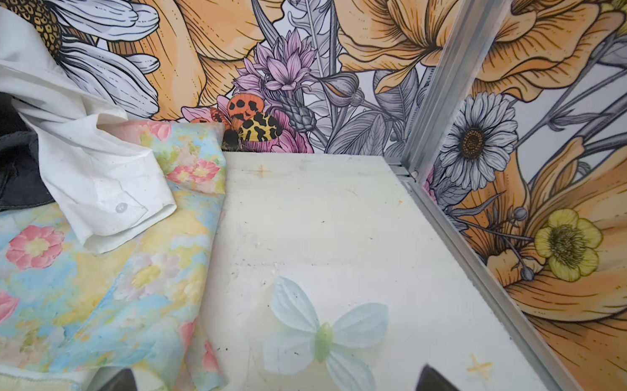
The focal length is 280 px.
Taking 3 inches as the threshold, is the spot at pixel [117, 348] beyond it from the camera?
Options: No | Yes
Yes
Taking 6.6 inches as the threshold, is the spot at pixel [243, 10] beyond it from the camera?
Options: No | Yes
Yes
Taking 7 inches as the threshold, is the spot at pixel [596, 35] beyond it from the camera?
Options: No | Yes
Yes
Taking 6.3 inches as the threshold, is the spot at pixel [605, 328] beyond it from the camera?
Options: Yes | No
Yes
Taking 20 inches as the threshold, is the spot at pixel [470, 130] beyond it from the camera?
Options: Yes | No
No
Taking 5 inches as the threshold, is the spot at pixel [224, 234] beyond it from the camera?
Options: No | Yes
Yes
